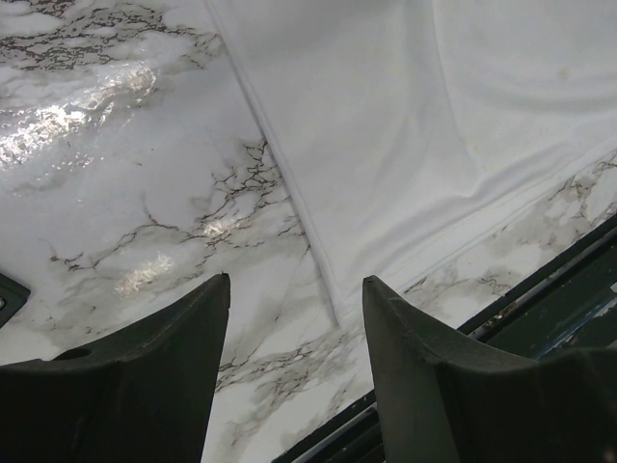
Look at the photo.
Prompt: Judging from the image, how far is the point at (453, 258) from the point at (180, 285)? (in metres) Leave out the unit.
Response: 0.205

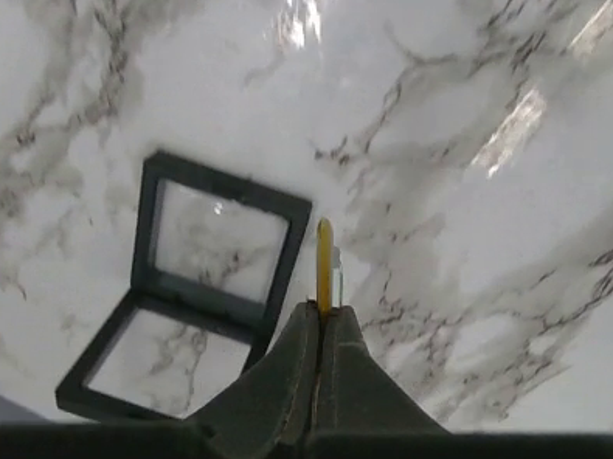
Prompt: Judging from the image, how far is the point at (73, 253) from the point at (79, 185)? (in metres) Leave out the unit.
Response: 0.040

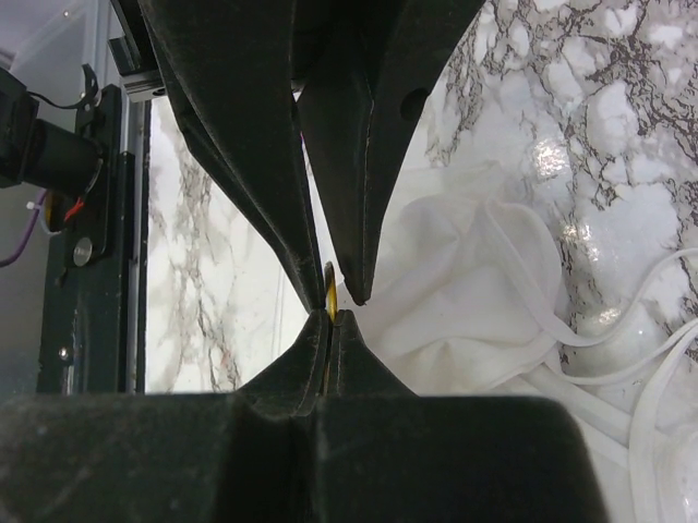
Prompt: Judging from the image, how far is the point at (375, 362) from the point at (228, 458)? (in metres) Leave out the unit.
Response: 0.063

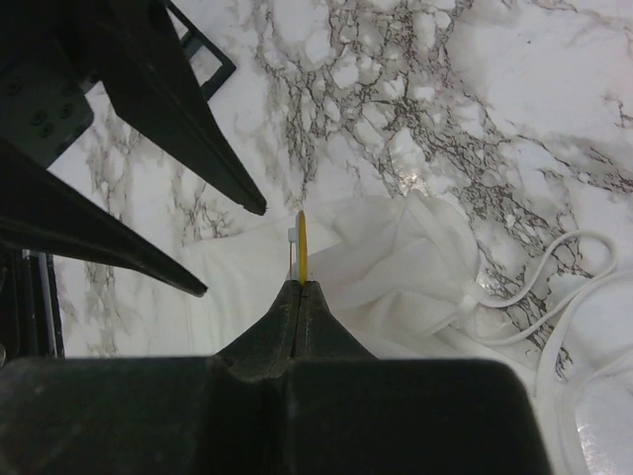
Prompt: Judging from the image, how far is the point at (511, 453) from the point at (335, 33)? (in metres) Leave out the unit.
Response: 0.356

